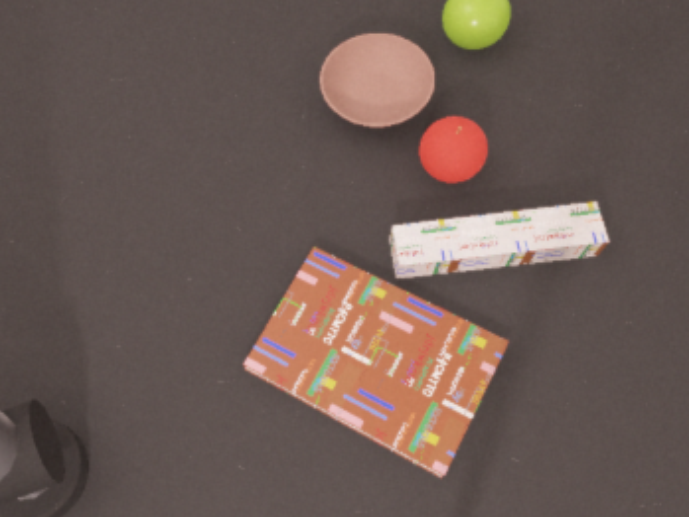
The book at (378, 360) to the bowl at (378, 79), how far in inches?
=> 13.5 inches
How far from the camera would you say the book at (378, 360) is in inches?
=> 28.8 inches
camera to the bowl at (378, 79) distance pls
[inches]
=> 34.7 inches
Ranking the spot at pixel (393, 257) and the spot at pixel (427, 24) by distance from the camera, which comes out farther?
=> the spot at pixel (427, 24)
Using depth, how far is the box at (498, 239) from the spot at pixel (285, 514) in inches?
=> 13.4 inches
how far is the spot at pixel (263, 431) from the spot at pixel (445, 182) in real life
[inches]
=> 13.2 inches
Give the depth of the box at (498, 239) relative to the camera. [inches]
=> 30.2 inches
